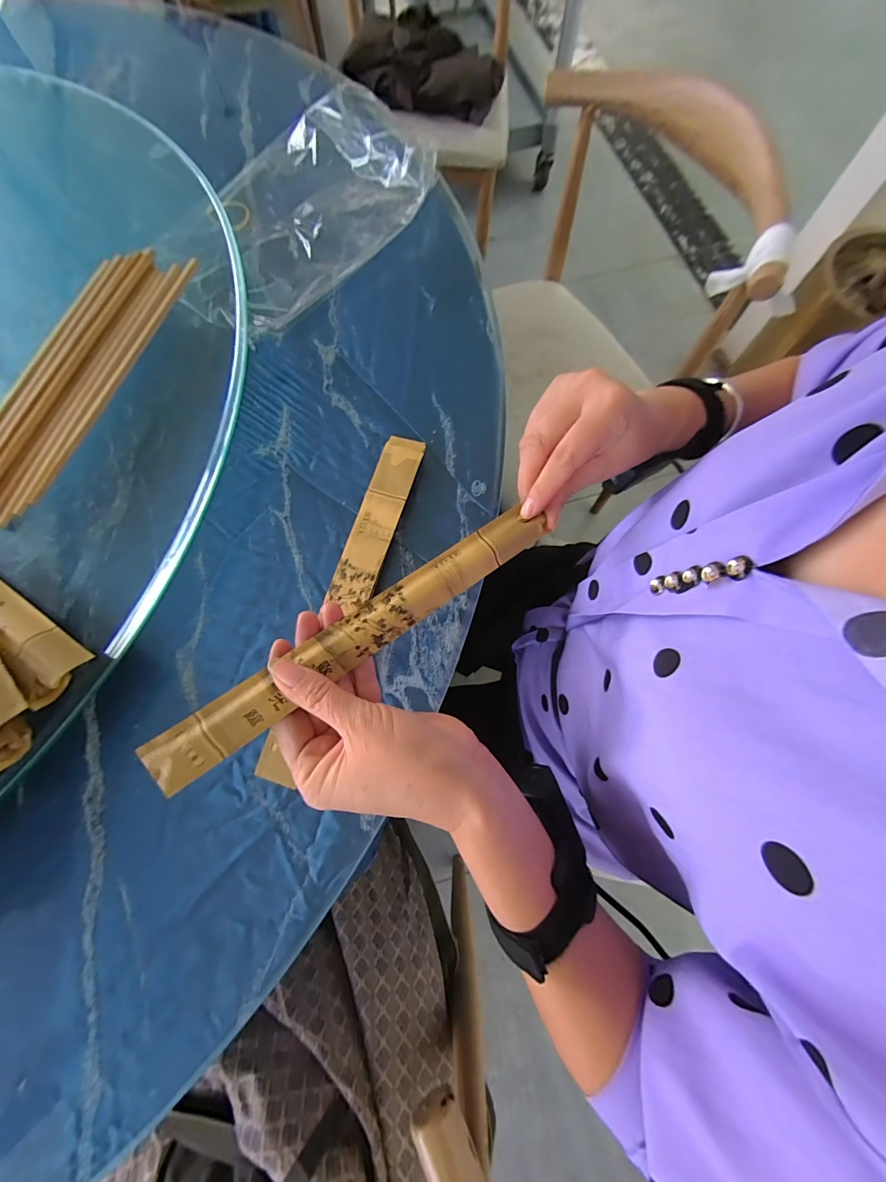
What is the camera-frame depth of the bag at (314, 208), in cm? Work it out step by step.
Edge pixels: (250, 326), (431, 158)
Actual size parallel to the image plane ≈ 24.3 cm
Size in pixels = √((431 − 250)² + (326 − 158)²) = 247 px
Focal length ≈ 410 px
Distance from the camera = focal length × actual size ÷ size in pixels = 410 × 24.3 ÷ 247 = 40.3 cm
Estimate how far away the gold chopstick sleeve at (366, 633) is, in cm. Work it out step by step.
Edge pixels: (151, 777), (520, 516)
Actual size parallel to the image plane ≈ 26.7 cm
Size in pixels = √((520 − 151)² + (777 − 516)²) = 452 px
Distance from the camera = focal length × actual size ÷ size in pixels = 410 × 26.7 ÷ 452 = 24.2 cm
